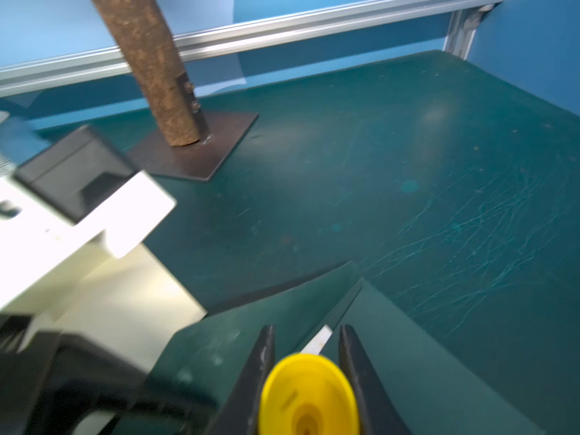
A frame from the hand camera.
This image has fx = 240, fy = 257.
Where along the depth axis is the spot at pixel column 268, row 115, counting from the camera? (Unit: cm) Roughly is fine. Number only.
39

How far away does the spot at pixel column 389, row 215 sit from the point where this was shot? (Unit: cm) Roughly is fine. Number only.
23

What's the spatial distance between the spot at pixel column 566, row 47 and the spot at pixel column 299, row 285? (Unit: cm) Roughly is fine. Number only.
47

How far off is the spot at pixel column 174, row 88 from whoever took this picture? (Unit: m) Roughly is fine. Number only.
0.28

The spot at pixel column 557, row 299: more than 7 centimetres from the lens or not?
Yes

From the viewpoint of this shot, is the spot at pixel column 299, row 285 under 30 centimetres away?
Yes

